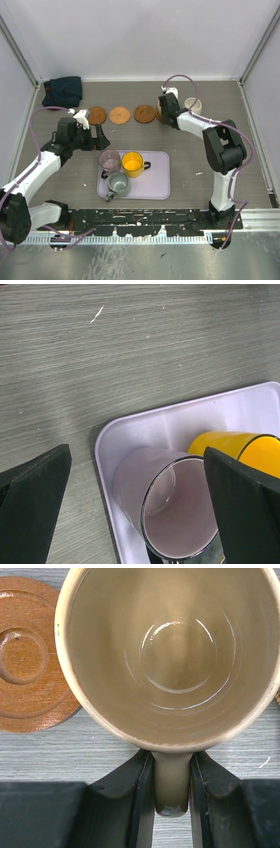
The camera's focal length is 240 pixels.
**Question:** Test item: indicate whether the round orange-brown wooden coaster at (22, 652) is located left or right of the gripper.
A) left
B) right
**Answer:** A

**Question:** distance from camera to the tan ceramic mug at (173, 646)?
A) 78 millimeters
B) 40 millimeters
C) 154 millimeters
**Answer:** C

